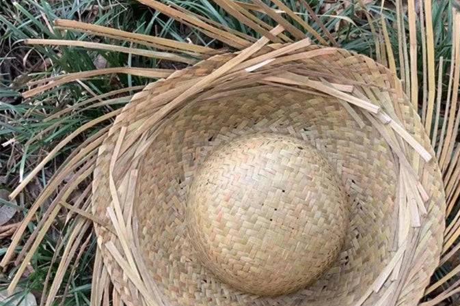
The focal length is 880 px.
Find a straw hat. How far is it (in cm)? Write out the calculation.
Pixel: (270, 213)
Endpoints: (109, 268), (434, 158)
Size in pixels = sqrt((434 - 109)**2 + (268 - 158)**2) = 343 px
Physical size ~ 38.8 cm
Depth = focal length * physical size / size in pixels = 880 * 38.8 / 343 = 99.5 cm
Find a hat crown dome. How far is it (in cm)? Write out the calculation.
Pixel: (267, 213)
Endpoints: (225, 145), (308, 283)
Size in pixels = sqrt((308 - 225)**2 + (283 - 145)**2) = 161 px
Physical size ~ 17.9 cm
Depth = focal length * physical size / size in pixels = 880 * 17.9 / 161 = 97.8 cm
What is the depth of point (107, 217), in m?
0.983
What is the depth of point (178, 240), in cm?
104.9
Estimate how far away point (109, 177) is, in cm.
98.1
